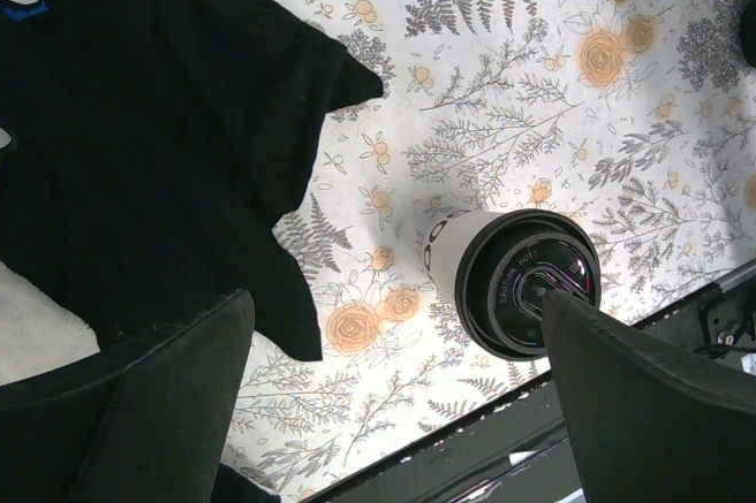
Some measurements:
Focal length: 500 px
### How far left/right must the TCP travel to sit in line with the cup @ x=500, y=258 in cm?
right: 5.1

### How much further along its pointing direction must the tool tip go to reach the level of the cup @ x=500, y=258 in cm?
7.6

